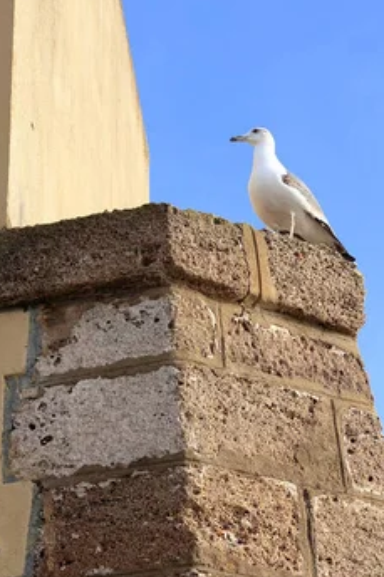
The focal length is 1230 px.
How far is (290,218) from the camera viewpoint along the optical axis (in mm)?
4067

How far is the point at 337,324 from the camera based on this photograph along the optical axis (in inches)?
136

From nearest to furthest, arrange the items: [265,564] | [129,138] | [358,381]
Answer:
[265,564] < [358,381] < [129,138]

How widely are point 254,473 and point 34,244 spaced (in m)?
0.86

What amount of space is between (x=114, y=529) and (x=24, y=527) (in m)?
0.22

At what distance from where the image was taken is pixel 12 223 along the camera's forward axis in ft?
11.2

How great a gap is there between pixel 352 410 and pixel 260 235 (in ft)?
1.79

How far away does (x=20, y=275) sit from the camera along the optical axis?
10.6ft

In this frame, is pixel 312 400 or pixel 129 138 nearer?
pixel 312 400

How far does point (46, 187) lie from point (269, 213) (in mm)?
770

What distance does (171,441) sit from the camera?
292 centimetres

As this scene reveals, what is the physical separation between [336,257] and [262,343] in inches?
17.5

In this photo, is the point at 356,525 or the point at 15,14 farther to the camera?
the point at 15,14

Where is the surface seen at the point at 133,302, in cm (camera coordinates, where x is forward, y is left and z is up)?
(318, 15, -4)

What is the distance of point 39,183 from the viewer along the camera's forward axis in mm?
3797

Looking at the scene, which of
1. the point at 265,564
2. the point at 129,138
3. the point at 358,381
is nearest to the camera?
the point at 265,564

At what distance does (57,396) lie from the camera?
307cm

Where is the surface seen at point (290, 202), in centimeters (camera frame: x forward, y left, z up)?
(409, -33, 29)

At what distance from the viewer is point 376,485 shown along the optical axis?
10.5 feet

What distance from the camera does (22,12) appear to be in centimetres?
383

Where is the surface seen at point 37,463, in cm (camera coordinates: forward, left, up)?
(298, 38, -43)

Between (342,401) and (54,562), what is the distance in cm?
93
